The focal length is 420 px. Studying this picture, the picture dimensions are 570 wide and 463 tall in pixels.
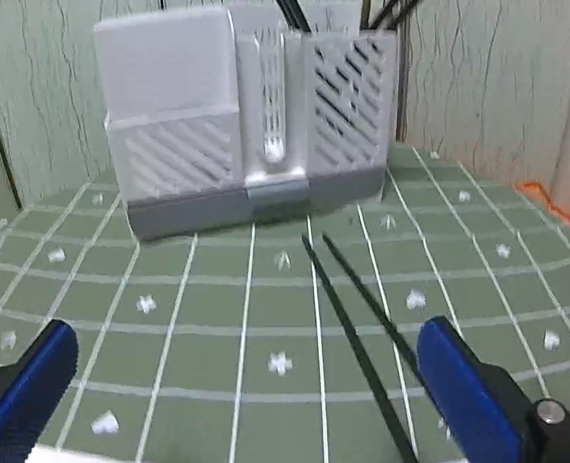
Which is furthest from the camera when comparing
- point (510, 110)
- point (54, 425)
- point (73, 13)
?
point (510, 110)

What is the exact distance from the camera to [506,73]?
72.0 cm

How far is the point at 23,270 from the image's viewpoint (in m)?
0.303

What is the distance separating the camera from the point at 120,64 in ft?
0.915

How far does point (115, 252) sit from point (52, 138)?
637mm

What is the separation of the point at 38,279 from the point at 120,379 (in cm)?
13.3

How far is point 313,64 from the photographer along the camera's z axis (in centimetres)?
29.9

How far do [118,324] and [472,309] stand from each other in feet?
0.824

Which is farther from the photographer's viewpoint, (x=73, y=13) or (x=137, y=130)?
(x=73, y=13)

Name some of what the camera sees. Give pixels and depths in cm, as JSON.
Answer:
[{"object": "worktop", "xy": [218, 302], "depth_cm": 28.7}, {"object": "utensil holder", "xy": [245, 127], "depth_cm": 32.0}]

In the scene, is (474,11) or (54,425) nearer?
(54,425)

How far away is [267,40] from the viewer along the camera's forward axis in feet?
0.932

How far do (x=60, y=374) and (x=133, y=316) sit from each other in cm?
18.6

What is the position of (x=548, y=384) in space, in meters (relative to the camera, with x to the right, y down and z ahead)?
(0.174, 0.101, 0.217)

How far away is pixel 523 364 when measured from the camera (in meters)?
0.234

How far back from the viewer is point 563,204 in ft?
2.772

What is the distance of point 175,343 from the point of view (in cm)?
25.5

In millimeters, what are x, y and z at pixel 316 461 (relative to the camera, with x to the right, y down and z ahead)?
(19, 119, 191)
